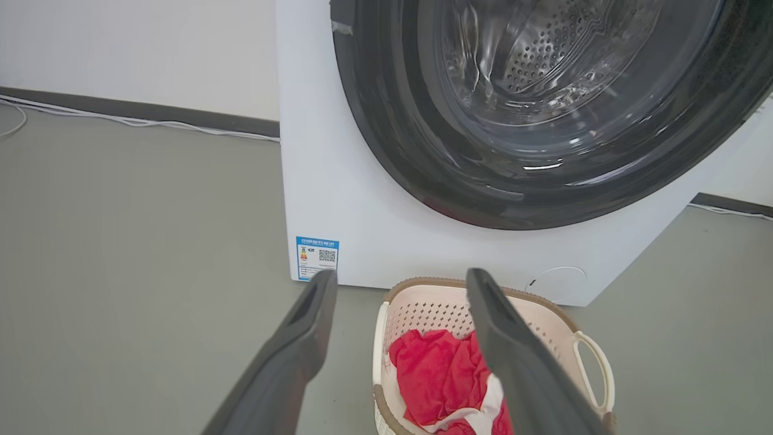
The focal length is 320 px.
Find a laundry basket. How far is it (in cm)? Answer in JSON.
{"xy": [424, 305], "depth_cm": 50.1}
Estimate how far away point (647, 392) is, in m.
0.563
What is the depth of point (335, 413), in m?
0.459
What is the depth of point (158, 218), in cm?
67.0
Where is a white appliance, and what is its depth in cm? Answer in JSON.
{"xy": [554, 237], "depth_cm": 51.7}
